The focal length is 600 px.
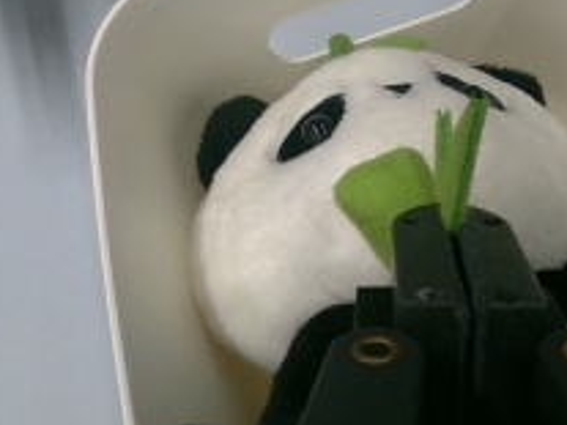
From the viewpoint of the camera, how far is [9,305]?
338mm

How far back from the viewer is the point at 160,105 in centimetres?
20.6

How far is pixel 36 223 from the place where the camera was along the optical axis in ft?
1.157

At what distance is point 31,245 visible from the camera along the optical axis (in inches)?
13.72

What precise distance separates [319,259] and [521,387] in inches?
2.89

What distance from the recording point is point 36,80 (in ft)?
1.280

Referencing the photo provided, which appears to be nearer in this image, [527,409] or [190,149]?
[527,409]

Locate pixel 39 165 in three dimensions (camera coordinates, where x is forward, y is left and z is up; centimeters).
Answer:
(36.6, 13.6, 2.7)

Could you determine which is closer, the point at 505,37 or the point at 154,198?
the point at 154,198

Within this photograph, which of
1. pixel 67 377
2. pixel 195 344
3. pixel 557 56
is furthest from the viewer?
pixel 67 377

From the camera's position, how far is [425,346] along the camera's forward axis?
7.5 centimetres

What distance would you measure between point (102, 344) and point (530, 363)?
0.276m

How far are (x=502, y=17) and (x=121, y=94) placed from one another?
0.151 m

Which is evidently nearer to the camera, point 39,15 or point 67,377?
point 67,377

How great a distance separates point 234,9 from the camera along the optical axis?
0.205m

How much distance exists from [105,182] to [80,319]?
17.8 cm

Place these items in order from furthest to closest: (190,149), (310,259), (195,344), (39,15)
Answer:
(39,15), (190,149), (195,344), (310,259)

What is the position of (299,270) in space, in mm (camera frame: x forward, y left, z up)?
(146, -4, -14)

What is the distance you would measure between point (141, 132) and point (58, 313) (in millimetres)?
170

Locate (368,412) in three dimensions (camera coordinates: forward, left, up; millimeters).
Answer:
(60, -9, -20)

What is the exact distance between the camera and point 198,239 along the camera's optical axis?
185 millimetres

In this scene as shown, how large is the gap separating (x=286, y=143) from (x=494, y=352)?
0.110 metres

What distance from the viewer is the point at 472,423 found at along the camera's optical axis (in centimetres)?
7.7
